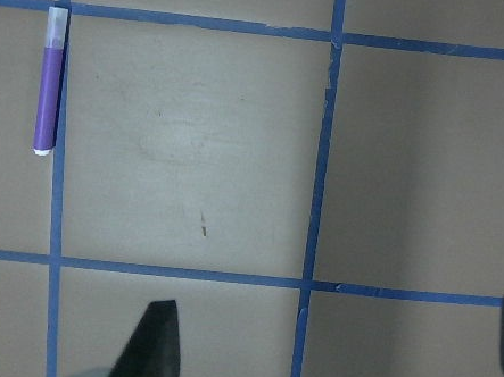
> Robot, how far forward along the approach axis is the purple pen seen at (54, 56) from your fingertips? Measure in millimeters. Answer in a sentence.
The purple pen seen at (54, 56) lies ahead of the gripper tips, along the gripper axis, by 313 mm.
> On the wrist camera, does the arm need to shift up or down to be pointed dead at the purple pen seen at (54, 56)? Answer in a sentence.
To line up on the purple pen seen at (54, 56), the camera view shows the gripper should go up.
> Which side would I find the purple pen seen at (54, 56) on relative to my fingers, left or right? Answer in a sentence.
Relative to the gripper, the purple pen seen at (54, 56) is on the left.
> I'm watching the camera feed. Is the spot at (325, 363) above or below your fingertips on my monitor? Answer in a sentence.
In the image, the spot at (325, 363) is below the fingertips.
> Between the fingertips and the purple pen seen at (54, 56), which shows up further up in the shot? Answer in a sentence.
In the shot, the purple pen seen at (54, 56) appears further up.
